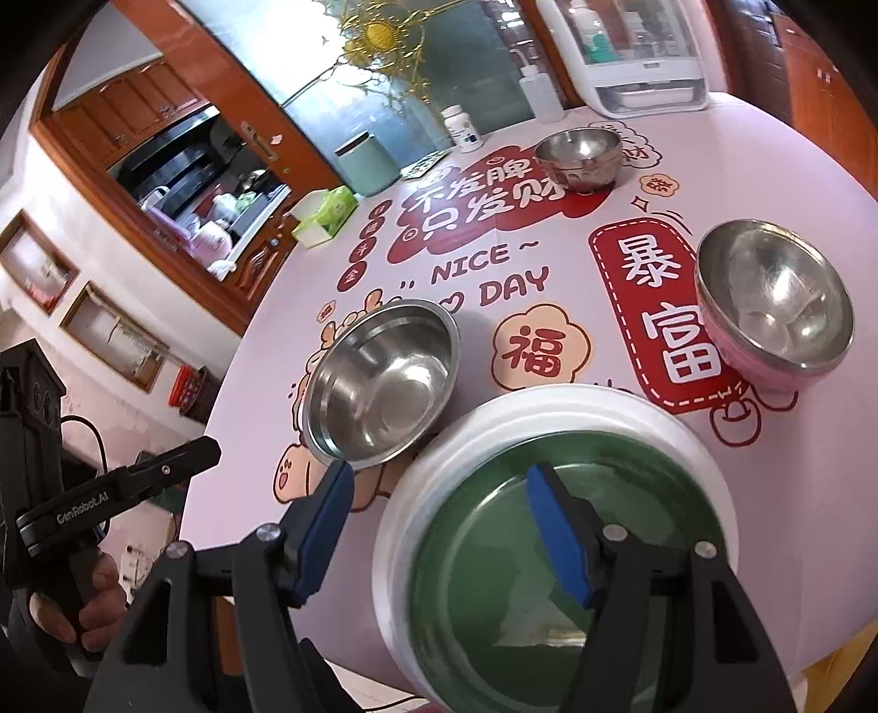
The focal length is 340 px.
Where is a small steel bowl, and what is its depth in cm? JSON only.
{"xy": [382, 384], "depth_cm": 31.1}
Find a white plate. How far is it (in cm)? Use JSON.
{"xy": [516, 417], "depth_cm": 21.6}
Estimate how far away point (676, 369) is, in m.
0.190
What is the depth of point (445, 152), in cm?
61.2
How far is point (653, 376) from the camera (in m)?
0.197
